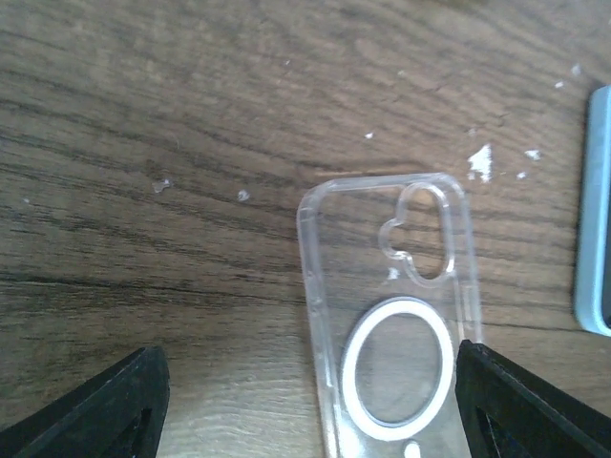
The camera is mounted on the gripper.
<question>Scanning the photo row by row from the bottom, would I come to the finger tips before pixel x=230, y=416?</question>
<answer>no</answer>
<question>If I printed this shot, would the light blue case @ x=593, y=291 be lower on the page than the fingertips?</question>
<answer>no</answer>
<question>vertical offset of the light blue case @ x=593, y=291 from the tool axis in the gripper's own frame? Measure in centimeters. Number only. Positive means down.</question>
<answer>+4</answer>
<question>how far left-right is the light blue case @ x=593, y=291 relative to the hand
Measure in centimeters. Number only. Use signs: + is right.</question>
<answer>+15</answer>
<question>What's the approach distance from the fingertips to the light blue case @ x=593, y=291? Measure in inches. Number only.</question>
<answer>4</answer>
